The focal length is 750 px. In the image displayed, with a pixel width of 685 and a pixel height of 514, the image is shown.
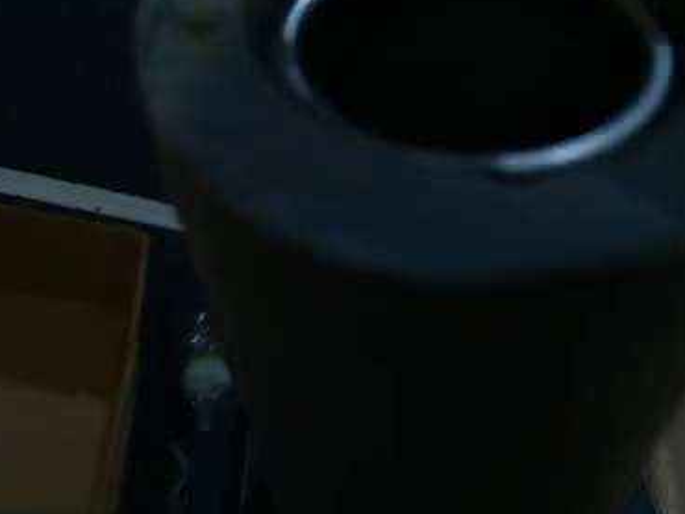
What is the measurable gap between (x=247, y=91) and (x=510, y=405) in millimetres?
24

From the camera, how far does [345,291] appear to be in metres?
0.040

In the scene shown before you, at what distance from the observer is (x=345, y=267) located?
39 mm

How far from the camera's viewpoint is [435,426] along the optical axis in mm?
47

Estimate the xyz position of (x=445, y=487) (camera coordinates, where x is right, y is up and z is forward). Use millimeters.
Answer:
(7, -15, 52)

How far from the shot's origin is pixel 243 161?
0.041 meters

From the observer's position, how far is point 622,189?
0.132 ft

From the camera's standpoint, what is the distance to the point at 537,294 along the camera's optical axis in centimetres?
3.9

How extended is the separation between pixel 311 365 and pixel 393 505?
0.015m

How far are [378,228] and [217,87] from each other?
1.3cm

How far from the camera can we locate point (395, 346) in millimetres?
43

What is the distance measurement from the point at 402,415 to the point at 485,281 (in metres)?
0.012

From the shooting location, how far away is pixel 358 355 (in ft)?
0.144

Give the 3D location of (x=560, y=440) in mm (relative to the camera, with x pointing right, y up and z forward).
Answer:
(13, -11, 48)

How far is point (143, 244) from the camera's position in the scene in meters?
0.724

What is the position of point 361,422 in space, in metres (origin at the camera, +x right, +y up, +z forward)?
(0.001, -0.010, 0.049)
